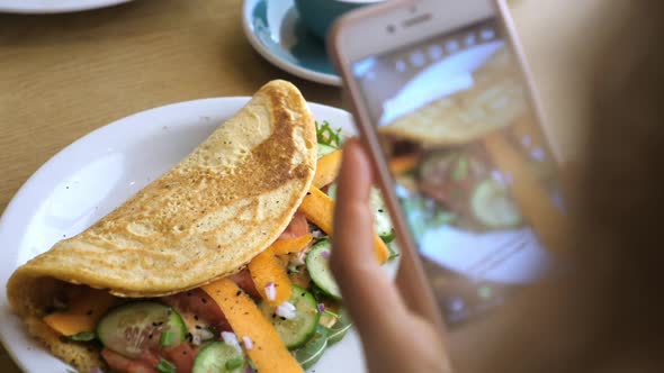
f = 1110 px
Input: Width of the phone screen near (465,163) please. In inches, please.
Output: 2.4in.
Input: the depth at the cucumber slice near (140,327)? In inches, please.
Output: 21.6in.
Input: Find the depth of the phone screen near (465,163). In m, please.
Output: 0.425m.
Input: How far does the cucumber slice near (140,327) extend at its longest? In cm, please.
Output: 4.3cm.
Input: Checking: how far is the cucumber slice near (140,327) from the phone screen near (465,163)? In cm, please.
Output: 20.7cm.
